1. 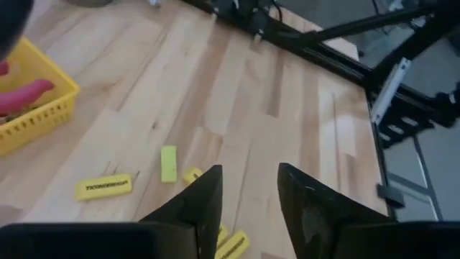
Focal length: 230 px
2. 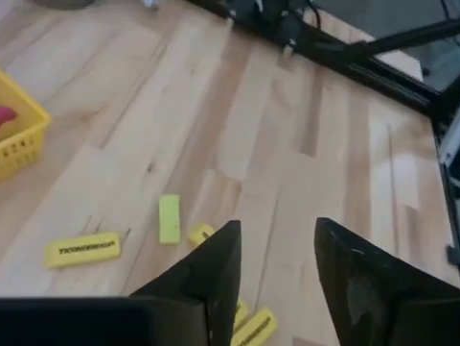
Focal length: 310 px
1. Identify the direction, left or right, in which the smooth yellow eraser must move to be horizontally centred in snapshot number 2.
right
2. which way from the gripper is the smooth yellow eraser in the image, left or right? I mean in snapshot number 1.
left
